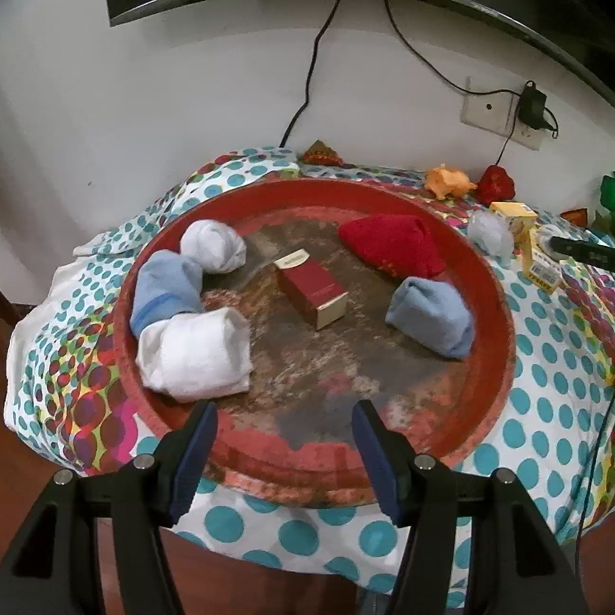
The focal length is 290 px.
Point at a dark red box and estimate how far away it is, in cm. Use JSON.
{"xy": [312, 289], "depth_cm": 21.2}
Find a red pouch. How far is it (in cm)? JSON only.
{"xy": [393, 244], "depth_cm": 23.0}
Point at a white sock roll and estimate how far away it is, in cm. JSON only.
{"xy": [199, 353], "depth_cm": 16.0}
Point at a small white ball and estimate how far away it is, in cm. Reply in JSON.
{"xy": [213, 246], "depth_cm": 22.3}
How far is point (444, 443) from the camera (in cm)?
15.3
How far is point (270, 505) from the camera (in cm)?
14.7
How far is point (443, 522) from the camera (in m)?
0.049
